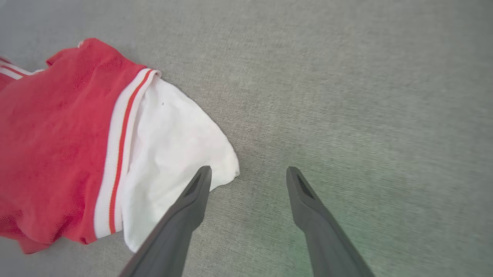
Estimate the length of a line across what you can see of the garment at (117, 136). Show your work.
Physical size ≈ 15.2 cm
Opposite edges: (115, 50), (120, 230)
Size in pixels = sqrt((120 - 115)^2 + (230 - 50)^2) = 180 px
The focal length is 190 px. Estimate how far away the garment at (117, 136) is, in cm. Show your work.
Depth = focal length * physical size / size in pixels = 190 * 15.2 / 180 = 16.0 cm
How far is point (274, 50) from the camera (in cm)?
15.9
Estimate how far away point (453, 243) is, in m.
0.108
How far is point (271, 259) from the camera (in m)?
0.128
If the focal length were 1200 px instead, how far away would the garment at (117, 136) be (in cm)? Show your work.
Depth = focal length * physical size / size in pixels = 1200 * 15.2 / 180 = 101.3 cm
